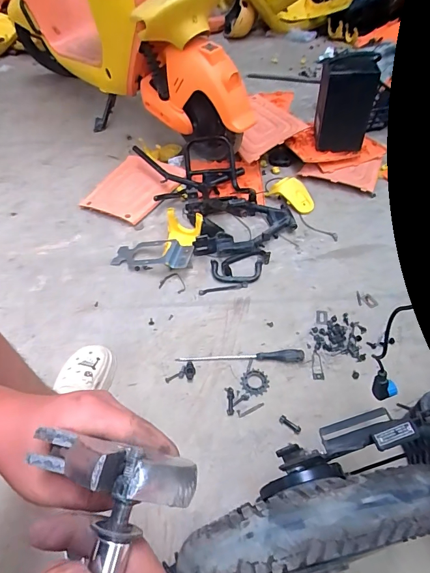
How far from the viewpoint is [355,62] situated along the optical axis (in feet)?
3.83

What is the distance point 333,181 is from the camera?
1.32 meters

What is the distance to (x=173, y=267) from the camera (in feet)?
3.53

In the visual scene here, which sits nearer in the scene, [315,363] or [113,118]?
[315,363]

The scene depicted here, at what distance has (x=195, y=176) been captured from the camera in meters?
1.32

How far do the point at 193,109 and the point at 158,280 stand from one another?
627 millimetres

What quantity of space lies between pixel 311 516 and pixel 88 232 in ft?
3.50

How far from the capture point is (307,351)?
91.0 centimetres

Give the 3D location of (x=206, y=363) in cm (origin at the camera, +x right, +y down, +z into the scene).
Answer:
(-2.0, 18.9, 90.9)

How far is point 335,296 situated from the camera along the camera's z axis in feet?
3.35

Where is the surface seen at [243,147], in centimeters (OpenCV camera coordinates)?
(10.9, -53.4, 141.6)

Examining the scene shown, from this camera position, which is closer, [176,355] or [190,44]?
[176,355]

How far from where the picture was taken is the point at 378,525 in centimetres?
35.8

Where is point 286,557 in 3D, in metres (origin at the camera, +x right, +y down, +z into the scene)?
(0.070, 0.264, 0.359)

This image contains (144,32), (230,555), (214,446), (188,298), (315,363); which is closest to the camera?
(230,555)

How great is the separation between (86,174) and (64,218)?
10.63 inches

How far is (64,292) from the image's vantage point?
1058 mm

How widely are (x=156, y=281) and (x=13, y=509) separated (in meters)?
0.62

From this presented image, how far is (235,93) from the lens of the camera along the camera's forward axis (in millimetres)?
1171

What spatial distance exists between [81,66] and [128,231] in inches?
32.84

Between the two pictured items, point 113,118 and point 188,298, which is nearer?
point 188,298

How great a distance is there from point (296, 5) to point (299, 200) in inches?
71.80

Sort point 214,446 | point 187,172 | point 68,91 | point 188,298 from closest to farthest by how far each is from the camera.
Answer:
point 214,446, point 188,298, point 187,172, point 68,91
